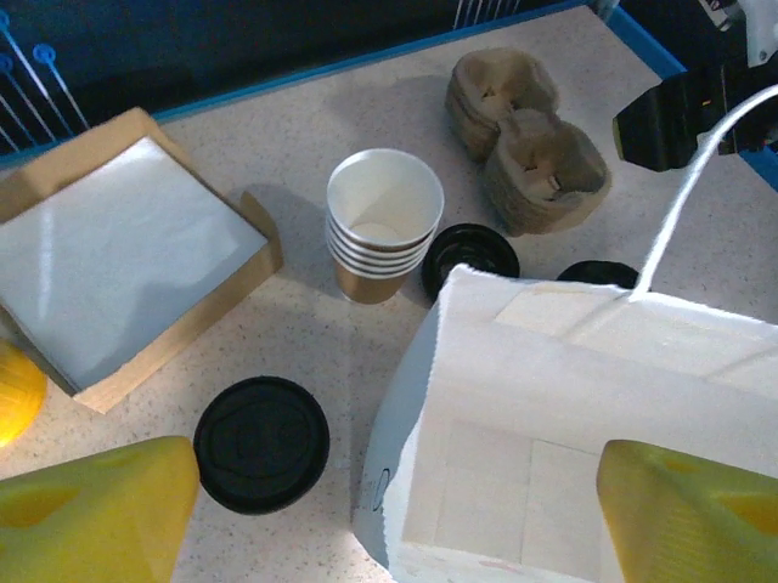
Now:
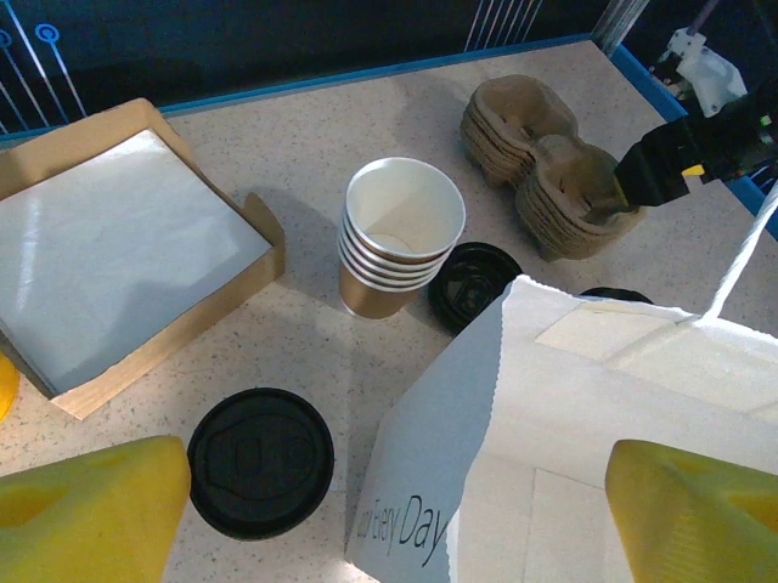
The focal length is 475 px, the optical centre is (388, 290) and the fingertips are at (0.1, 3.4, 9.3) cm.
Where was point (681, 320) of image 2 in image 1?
[618, 296]
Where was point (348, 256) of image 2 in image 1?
[336, 249]
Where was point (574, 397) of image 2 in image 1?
[544, 371]
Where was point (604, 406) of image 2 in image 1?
[574, 377]
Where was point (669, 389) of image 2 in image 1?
[627, 359]
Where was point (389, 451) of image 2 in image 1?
[379, 430]
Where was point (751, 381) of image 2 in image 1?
[699, 348]
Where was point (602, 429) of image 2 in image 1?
[578, 398]
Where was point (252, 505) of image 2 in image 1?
[254, 484]
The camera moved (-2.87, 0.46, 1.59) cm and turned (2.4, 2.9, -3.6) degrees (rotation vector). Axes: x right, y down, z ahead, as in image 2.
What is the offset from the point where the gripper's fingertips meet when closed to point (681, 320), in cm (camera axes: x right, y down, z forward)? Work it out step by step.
Match in image 1: (618, 296)
Lens distortion: small
With the camera's turn undone = (618, 296) rotated by (-2.4, -2.9, 3.6) degrees = (588, 329)
Shift in x = 588 − 681 = -93 px
Pixels from centre = 588 − 388 = 200 px
Depth = (focal length × move right − pixels from centre × move ahead) ÷ shift = (475 × (-2.87) − 200 × 1.59) ÷ (-93) = (-1363.25 − 318) ÷ (-93) = -1681.25 ÷ (-93) = 18.1 cm
Right of the camera = (x − centre x) × depth ÷ focal length = (681 − 388) × 18.1 ÷ 475 = 11.2 cm
Down from the camera = (y − centre y) × depth ÷ focal length = (320 − 290) × 18.1 ÷ 475 = 1.1 cm
Offset = (right, down, depth) − fingertips = (11.2, 1.1, 18.1) − (0.1, 3.4, 9.3) = (11.1, -2.3, 8.8) cm
Between the fingers? no
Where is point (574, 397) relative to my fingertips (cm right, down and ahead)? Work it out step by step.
Match in image 1: (544, 371)
Lens distortion: small
With the camera's turn undone = (544, 371) rotated by (-2.4, -2.9, 3.6) degrees = (513, 399)
Shift in x = 513 − 574 = -61 px
Pixels from centre = 513 − 388 = 125 px
Depth = (focal length × move right − pixels from centre × move ahead) ÷ shift = (475 × (-2.87) − 125 × 1.59) ÷ (-61) = (-1363.25 − 198.75) ÷ (-61) = -1562 ÷ (-61) = 25.6 cm
Right of the camera = (x − centre x) × depth ÷ focal length = (574 − 388) × 25.6 ÷ 475 = 10.0 cm
Down from the camera = (y − centre y) × depth ÷ focal length = (397 − 290) × 25.6 ÷ 475 = 5.8 cm
Offset = (right, down, depth) − fingertips = (10.0, 5.8, 25.6) − (0.1, 3.4, 9.3) = (9.9, 2.4, 16.3) cm
Between the fingers? no
